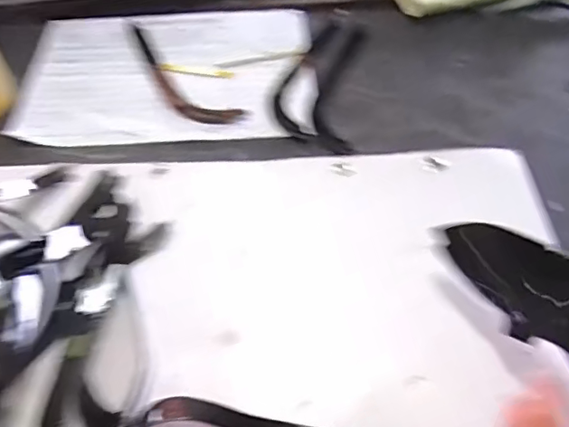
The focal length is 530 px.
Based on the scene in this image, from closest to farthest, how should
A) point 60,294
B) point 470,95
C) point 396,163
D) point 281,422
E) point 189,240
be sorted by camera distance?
point 281,422 < point 60,294 < point 189,240 < point 396,163 < point 470,95

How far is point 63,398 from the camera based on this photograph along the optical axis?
0.329 meters

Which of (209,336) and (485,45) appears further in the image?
(485,45)

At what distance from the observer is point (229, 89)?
1.766 ft

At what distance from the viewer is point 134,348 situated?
35.4cm

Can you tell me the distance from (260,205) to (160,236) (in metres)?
0.085

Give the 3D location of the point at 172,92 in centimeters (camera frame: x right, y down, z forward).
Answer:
(-11.4, -12.3, 54.1)

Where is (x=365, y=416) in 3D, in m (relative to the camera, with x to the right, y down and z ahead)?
(0.050, 0.125, 0.330)

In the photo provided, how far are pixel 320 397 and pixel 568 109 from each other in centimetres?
35.6

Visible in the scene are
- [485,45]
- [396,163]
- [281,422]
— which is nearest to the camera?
[281,422]

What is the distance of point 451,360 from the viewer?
0.345 metres

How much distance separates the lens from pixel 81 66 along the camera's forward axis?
56.7 cm

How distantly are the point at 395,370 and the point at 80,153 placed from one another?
335 millimetres

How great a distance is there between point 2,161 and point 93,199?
0.370 ft

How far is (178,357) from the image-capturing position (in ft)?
1.172

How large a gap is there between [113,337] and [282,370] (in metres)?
0.116

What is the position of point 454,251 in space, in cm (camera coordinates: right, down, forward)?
(11.6, 2.6, 36.5)

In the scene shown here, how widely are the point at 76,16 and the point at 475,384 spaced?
595mm

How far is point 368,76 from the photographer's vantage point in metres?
0.555

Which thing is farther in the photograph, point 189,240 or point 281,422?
point 189,240

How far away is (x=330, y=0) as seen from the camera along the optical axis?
640 millimetres

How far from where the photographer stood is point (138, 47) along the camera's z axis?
0.585 metres
